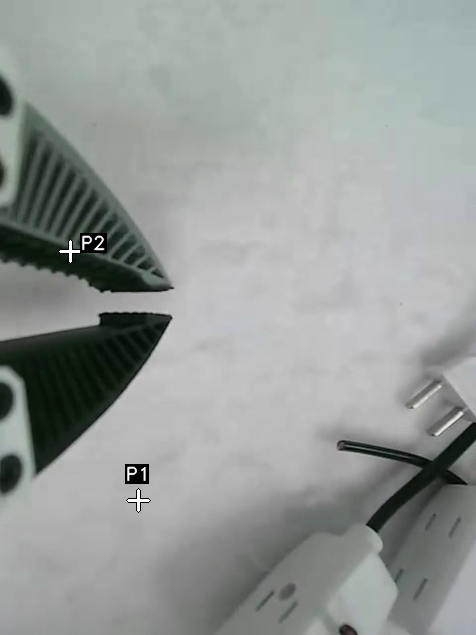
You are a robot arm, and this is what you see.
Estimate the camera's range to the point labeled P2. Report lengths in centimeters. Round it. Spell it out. Nine centimetres.
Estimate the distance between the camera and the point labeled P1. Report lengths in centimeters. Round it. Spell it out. Thirteen centimetres.
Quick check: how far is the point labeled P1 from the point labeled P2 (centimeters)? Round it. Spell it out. Eight centimetres.
